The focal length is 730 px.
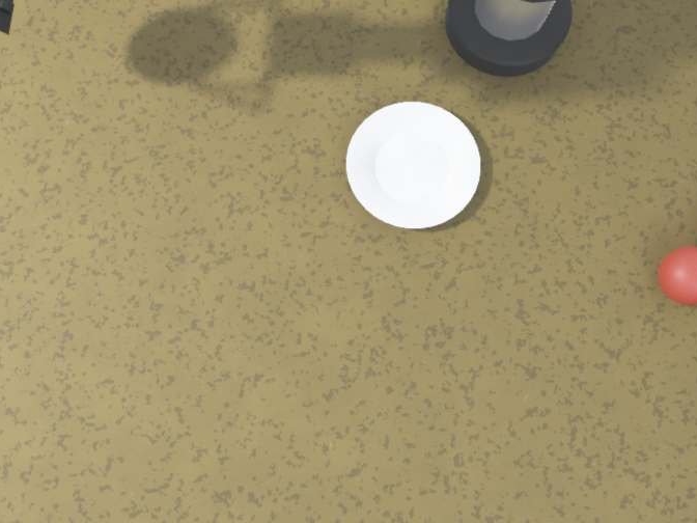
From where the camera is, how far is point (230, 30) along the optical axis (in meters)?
0.88

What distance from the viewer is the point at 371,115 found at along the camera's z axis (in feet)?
2.78

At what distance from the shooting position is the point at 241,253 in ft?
2.70

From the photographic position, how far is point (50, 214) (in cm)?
82.7

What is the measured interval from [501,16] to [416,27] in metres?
0.12

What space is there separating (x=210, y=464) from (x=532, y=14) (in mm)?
594

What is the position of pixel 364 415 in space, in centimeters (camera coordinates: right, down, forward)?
(1.7, 16.5, 78.6)

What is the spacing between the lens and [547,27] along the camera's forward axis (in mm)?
854

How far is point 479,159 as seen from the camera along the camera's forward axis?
2.748 ft

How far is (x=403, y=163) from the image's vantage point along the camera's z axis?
0.85m

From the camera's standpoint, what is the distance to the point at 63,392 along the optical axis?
78.3 cm

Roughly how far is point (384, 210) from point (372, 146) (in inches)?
3.08

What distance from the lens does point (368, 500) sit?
2.515 feet

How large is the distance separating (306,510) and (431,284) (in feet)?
0.91

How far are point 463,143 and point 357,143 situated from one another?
121mm

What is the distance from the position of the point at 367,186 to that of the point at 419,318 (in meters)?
0.16

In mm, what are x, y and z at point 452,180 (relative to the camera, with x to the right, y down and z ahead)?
(119, -93, 840)

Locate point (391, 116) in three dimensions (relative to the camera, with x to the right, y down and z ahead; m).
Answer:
(0.050, -0.168, 0.849)
